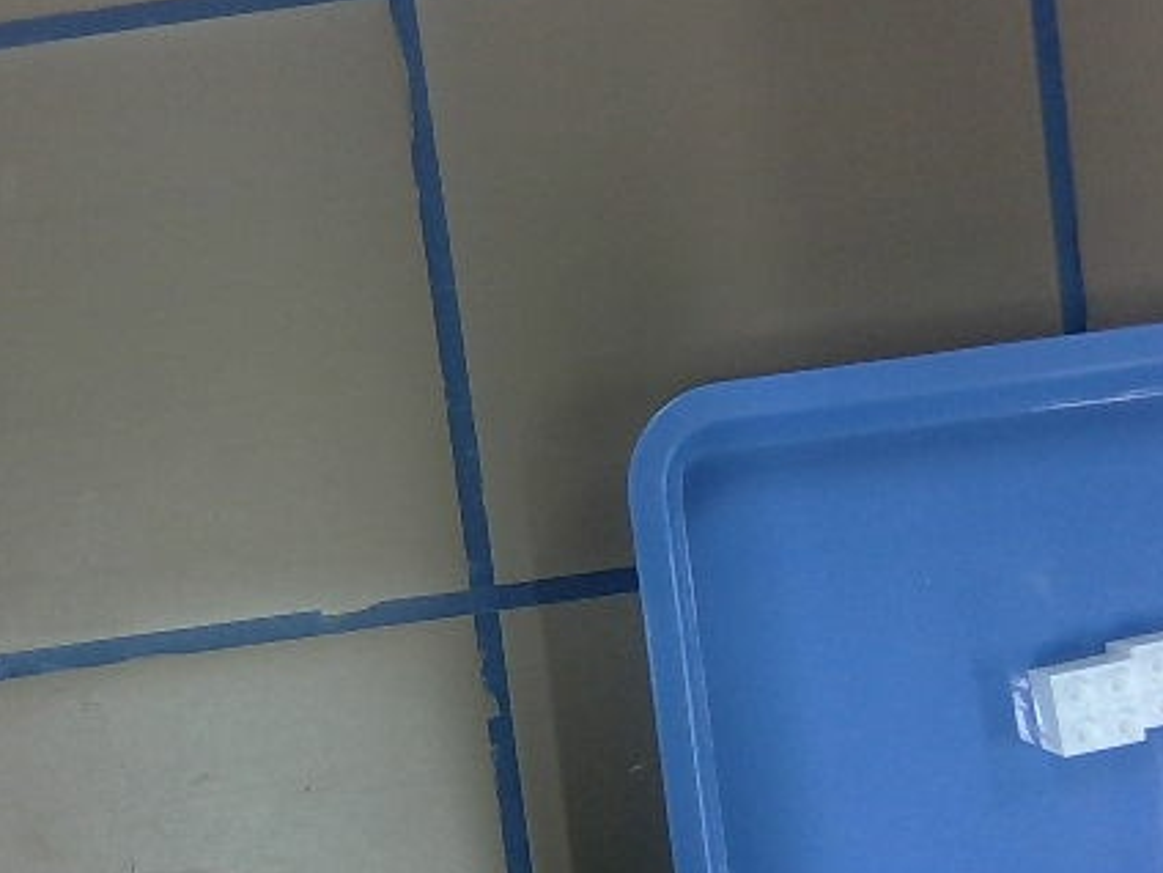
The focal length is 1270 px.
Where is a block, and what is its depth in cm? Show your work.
Pixel: (1123, 695)
Edge pixels: (1108, 646), (1131, 745)
Size in pixels = sqrt((1131 - 1108)^2 + (745 - 646)^2) = 102 px
True size: about 3.8 cm
Distance = focal length * true size / size in pixels = 1270 * 3.8 / 102 = 47.3 cm
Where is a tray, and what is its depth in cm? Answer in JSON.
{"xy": [670, 759], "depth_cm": 47.0}
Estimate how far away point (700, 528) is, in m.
0.494
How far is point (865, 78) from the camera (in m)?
0.487
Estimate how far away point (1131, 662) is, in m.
0.476
